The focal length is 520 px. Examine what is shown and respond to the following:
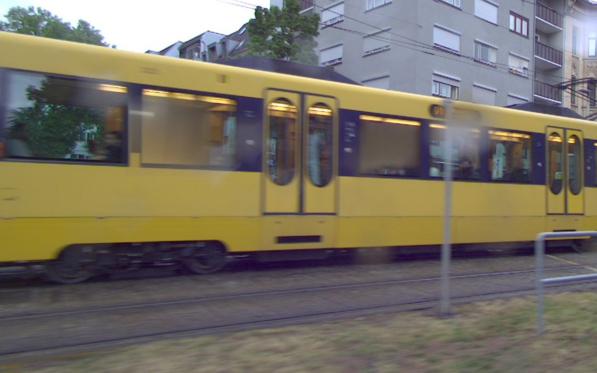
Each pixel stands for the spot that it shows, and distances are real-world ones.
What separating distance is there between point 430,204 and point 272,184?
138 inches

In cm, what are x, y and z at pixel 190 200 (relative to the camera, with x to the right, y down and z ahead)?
(-165, 22, 850)

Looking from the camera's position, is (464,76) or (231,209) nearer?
(231,209)

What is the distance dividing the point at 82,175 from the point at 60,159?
345 mm

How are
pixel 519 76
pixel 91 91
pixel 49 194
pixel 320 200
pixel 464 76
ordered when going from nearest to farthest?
pixel 49 194
pixel 320 200
pixel 91 91
pixel 464 76
pixel 519 76

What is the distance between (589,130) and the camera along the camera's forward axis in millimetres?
12928

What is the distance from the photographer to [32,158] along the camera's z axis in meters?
7.66

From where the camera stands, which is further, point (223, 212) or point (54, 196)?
point (223, 212)

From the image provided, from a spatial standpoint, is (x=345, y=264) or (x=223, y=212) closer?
(x=223, y=212)

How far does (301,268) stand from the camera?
9328 millimetres

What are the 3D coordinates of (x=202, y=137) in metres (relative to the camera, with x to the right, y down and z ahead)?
(-1.96, -0.99, 11.19)

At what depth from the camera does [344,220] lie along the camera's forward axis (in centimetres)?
973

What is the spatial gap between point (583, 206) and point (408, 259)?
5738 mm

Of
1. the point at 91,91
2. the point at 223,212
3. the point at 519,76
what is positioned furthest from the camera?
the point at 519,76

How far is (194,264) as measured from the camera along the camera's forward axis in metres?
9.32

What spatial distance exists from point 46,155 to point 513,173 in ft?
31.5

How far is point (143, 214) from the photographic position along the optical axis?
8.24m

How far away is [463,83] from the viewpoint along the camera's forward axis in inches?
1210

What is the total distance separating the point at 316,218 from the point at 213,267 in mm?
1943

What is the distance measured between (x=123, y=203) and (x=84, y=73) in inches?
73.7

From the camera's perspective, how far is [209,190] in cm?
867

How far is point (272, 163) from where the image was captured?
9100mm

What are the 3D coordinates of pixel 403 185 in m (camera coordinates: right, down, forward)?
(2.10, -0.01, 10.29)
